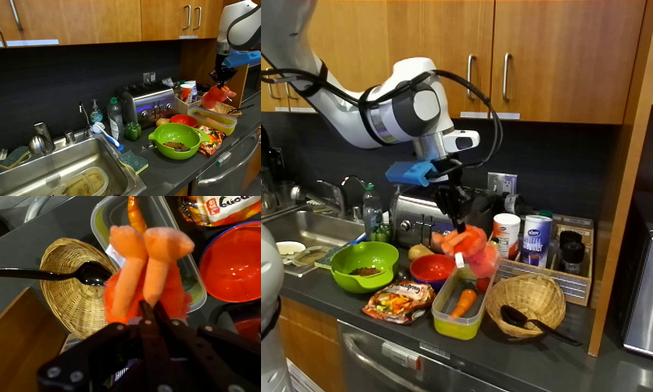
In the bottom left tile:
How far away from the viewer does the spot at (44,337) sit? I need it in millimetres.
Close to 447mm.
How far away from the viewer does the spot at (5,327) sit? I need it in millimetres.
Close to 365mm.
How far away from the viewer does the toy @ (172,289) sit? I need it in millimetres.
Close to 168mm.
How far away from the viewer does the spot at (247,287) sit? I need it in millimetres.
Close to 369mm.
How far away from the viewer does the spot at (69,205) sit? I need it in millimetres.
Close to 347mm.
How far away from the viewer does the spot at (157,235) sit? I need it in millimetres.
Close to 137mm.
